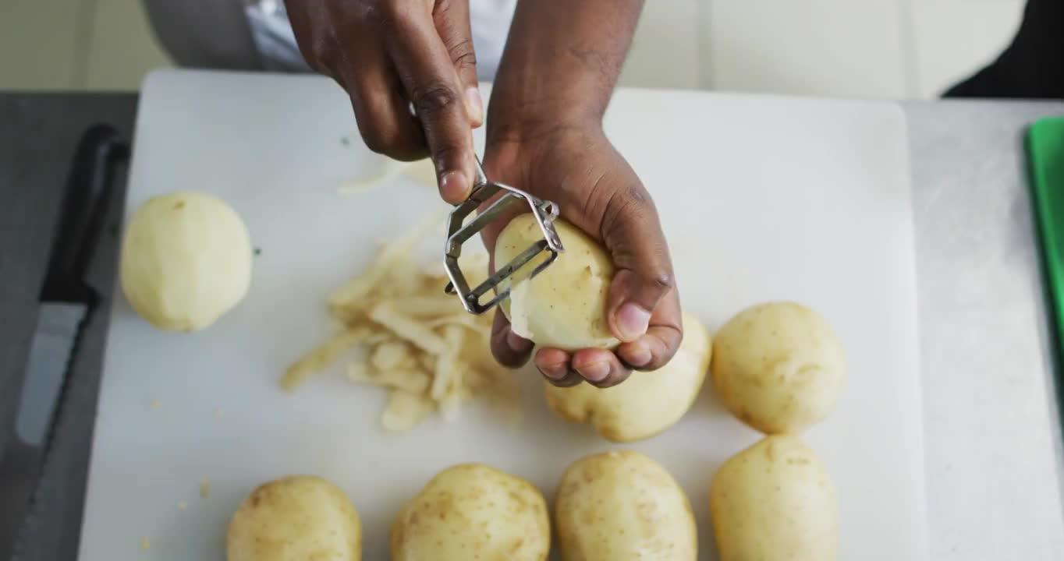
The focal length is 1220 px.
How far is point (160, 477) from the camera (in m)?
0.76
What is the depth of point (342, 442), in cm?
77.4
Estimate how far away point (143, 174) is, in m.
0.82
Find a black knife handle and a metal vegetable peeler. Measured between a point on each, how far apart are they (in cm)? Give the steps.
Black knife handle: pixel (83, 216), depth ≈ 82.3 cm
Metal vegetable peeler: pixel (479, 224), depth ≈ 60.8 cm
Difference in the image plane ≈ 27.6 cm
Depth difference = 82.3 − 60.8 = 21.5 cm
Total distance = √(difference in the image plane² + depth difference²) = √(27.6² + 21.5²) = 35.0 cm
